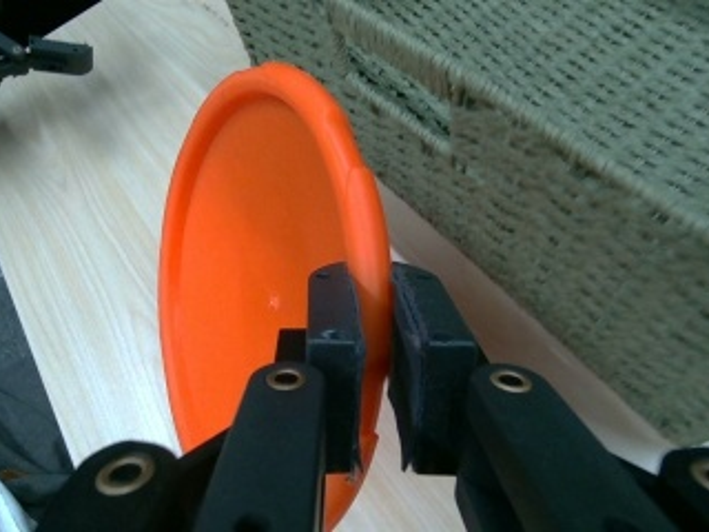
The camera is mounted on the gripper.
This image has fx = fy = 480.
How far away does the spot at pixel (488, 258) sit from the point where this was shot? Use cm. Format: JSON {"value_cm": 25.9}
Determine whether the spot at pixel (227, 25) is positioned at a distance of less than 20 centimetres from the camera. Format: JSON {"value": false}
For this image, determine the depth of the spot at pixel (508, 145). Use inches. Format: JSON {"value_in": 7.4}
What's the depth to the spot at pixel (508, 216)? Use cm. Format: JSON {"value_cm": 21.8}
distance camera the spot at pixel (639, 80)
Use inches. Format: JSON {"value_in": 12.5}
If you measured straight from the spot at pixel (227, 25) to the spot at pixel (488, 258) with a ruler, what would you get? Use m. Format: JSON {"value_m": 0.334}
